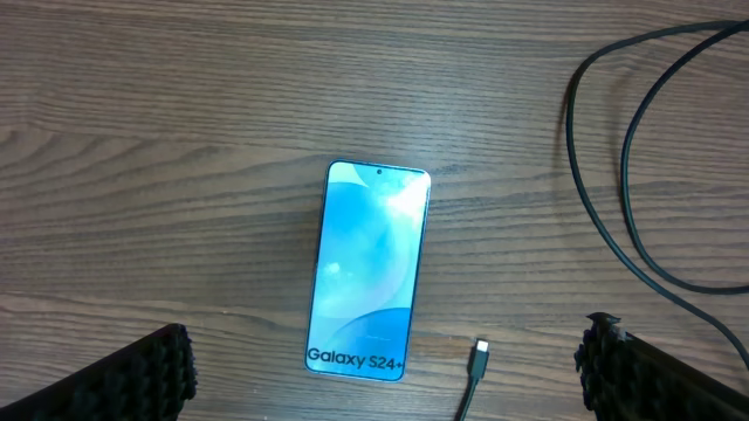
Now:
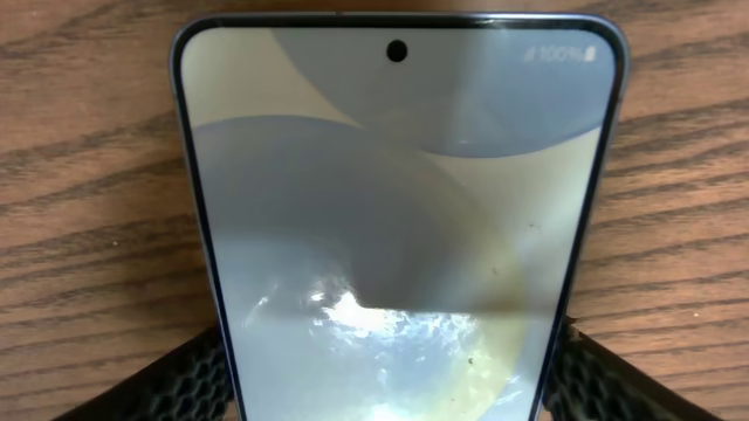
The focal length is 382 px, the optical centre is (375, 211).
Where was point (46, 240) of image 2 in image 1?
[264, 214]
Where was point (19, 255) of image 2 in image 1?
[253, 218]
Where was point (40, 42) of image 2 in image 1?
[288, 163]
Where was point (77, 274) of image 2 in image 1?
[268, 227]
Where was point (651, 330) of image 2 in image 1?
[449, 273]
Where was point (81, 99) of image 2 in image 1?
[292, 177]
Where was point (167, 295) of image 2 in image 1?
[293, 238]
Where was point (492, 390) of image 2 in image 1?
[393, 282]
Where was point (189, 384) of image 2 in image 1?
on the gripper
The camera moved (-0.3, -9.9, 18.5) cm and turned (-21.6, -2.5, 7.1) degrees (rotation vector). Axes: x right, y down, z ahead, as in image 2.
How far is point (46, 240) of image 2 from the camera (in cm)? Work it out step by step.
Same point in image 1: (264, 214)
Lens distortion: small
With the camera's turn undone = (264, 214) rotated by (21.6, 2.5, -7.1) degrees = (267, 79)
Shift in x = 267 − 46 = 221 px
Pixels from centre = 267 − 375 = -108 px
Depth = (focal length × move right − pixels from centre × move ahead) / shift = (382 × (-0.3) − (-108) × 18.5) / 221 = (-114.6 − (-1998)) / 221 = 1883.4 / 221 = 8.5 cm
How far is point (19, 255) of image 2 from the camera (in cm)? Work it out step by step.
Same point in image 1: (253, 218)
Lens distortion: small
With the camera's turn undone = (253, 218) rotated by (21.6, 2.5, -7.1) degrees = (257, 84)
Shift in x = 257 − 19 = 238 px
Pixels from centre = 257 − 375 = -118 px
Depth = (focal length × move right − pixels from centre × move ahead) / shift = (382 × (-0.3) − (-118) × 18.5) / 238 = (-114.6 − (-2183)) / 238 = 2068.4 / 238 = 8.7 cm
